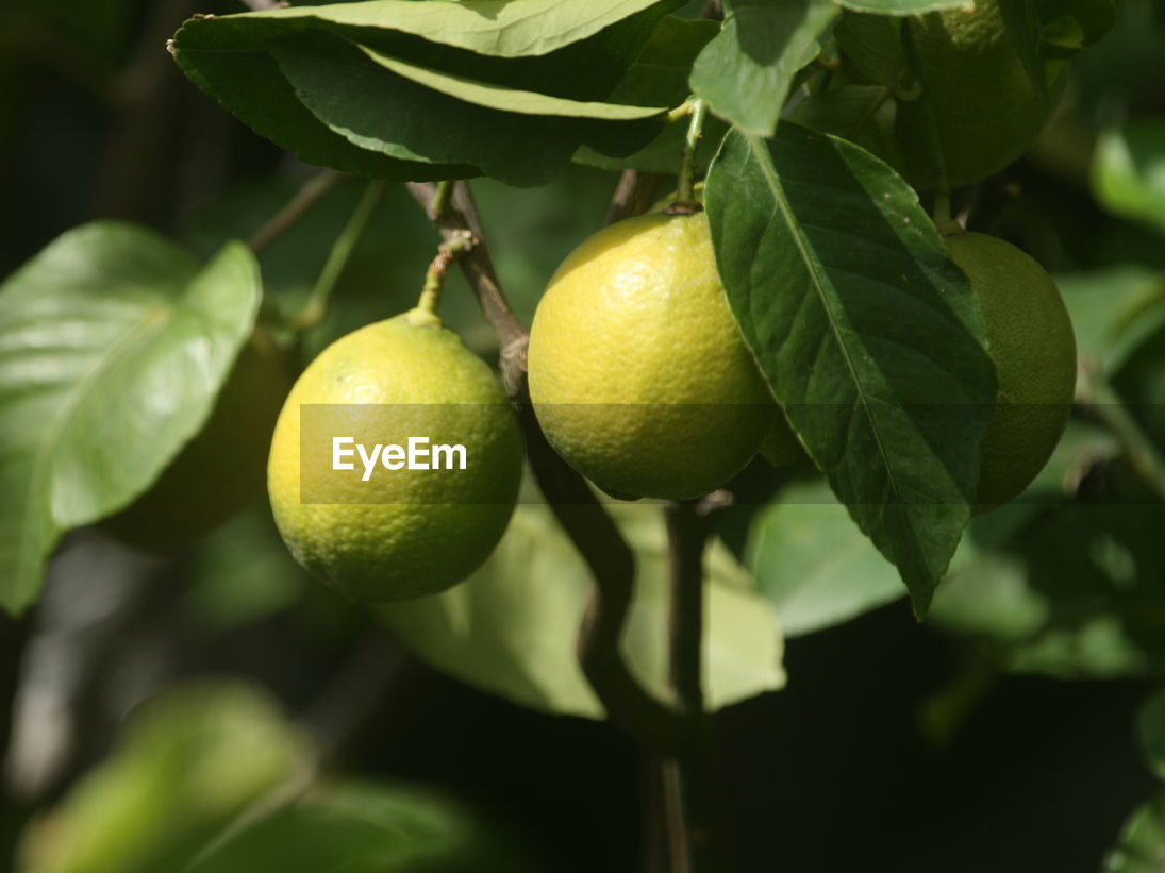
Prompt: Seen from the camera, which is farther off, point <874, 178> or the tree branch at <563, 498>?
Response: The tree branch at <563, 498>.

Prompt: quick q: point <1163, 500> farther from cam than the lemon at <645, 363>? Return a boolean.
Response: True

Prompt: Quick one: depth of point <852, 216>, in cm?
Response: 44.3 cm.

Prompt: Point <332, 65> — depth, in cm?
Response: 45.7 cm.

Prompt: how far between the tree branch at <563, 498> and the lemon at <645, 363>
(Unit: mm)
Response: 71 mm.

